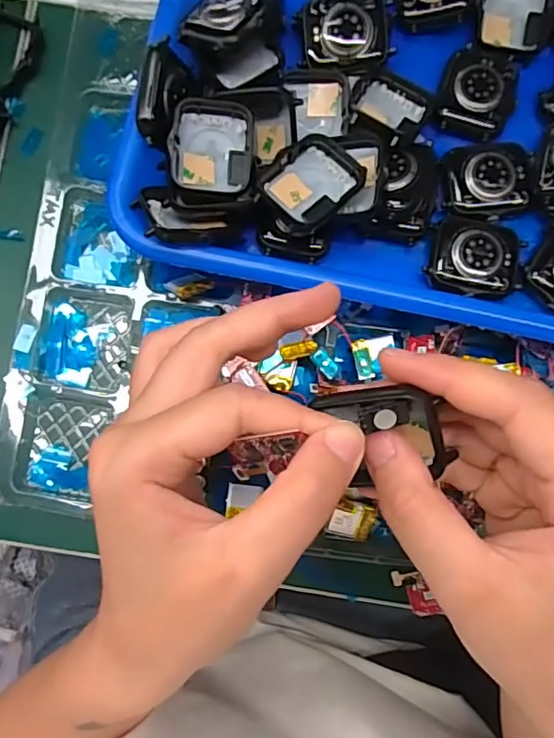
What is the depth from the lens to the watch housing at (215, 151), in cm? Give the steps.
Edge pixels: (211, 98), (212, 204)
Physical span across the view ≈ 4.8 cm
Span in pixels = √((212 - 211)² + (204 - 98)²) = 106 px
Focal length ≈ 550 px
Distance from the camera = focal length × physical span / span in pixels = 550 × 4.8 / 106 = 24.9 cm
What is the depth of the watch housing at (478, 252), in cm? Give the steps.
Edge pixels: (429, 251), (518, 266)
Physical span across the view ≈ 4.3 cm
Span in pixels = √((518 - 429)² + (266 - 251)²) = 90 px
Distance from the camera = focal length × physical span / span in pixels = 550 × 4.3 / 90 = 26.3 cm
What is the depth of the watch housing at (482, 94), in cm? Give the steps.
Edge pixels: (475, 48), (475, 140)
Physical span across the view ≈ 4.5 cm
Span in pixels = 140 - 48 = 92 px
Distance from the camera = focal length × physical span / span in pixels = 550 × 4.5 / 92 = 26.9 cm
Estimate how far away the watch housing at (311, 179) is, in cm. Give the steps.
Edge pixels: (343, 148), (277, 216)
Physical span across the view ≈ 4.3 cm
Span in pixels = √((343 - 277)² + (216 - 148)²) = 95 px
Distance from the camera = focal length × physical span / span in pixels = 550 × 4.3 / 95 = 24.9 cm
